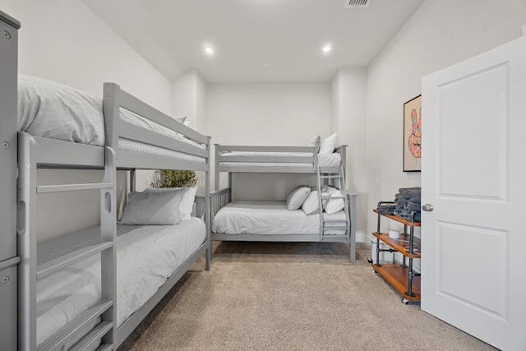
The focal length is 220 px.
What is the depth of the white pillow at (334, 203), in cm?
291.2
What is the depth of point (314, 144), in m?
3.271
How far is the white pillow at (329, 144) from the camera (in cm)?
328.1
